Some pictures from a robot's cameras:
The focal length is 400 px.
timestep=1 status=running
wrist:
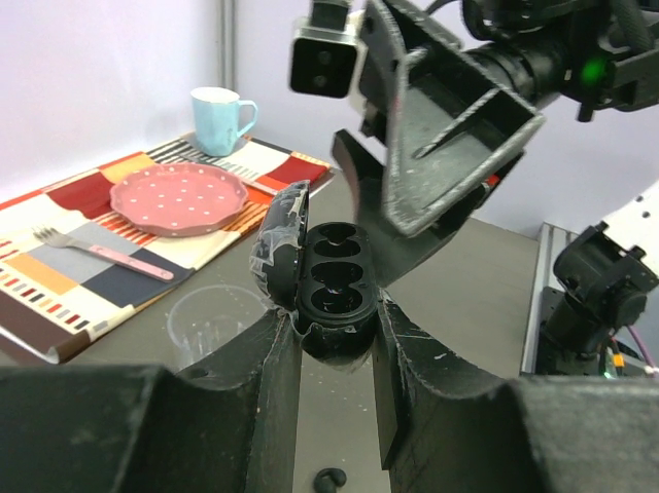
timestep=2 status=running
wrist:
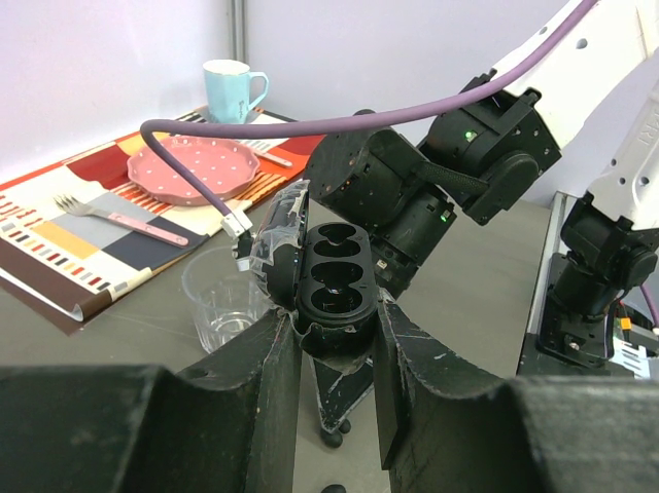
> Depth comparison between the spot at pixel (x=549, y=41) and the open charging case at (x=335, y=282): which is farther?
spot at pixel (x=549, y=41)
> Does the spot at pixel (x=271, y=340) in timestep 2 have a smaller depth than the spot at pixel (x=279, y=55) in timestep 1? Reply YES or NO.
YES
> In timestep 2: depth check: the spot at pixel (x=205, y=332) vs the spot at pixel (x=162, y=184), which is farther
spot at pixel (x=162, y=184)
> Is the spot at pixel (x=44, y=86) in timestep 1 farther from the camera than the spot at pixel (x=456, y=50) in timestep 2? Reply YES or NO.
NO
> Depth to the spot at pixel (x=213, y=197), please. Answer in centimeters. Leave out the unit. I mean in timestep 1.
64.0
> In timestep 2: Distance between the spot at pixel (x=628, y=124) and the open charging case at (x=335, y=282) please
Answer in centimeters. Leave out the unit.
72.5
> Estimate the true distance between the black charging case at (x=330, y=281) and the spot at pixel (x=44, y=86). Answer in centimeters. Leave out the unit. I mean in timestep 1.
67.0
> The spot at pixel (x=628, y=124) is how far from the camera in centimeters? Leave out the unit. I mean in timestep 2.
63.8
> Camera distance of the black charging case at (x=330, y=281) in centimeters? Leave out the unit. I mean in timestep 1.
12.9
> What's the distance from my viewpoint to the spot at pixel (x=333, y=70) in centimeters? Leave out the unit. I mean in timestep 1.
25.6
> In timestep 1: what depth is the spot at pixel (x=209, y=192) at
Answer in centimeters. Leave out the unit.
64.9
